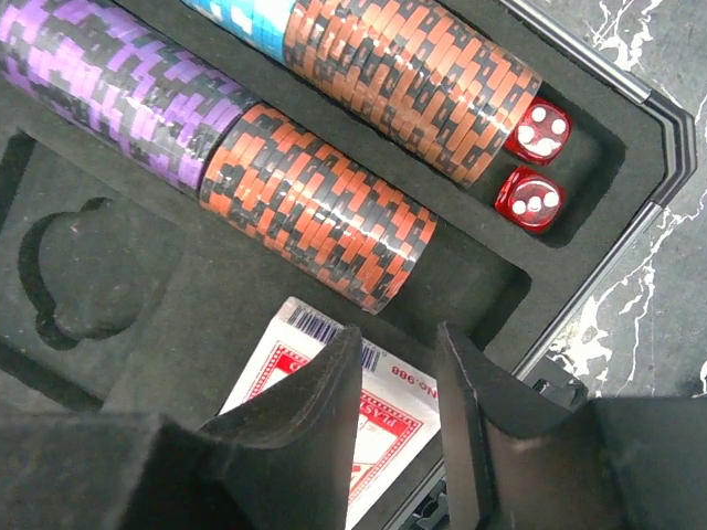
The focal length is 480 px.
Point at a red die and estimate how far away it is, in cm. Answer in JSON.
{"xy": [536, 142], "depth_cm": 15.4}
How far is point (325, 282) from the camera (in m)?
0.16
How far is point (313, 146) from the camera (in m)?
0.14
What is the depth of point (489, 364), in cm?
10.5
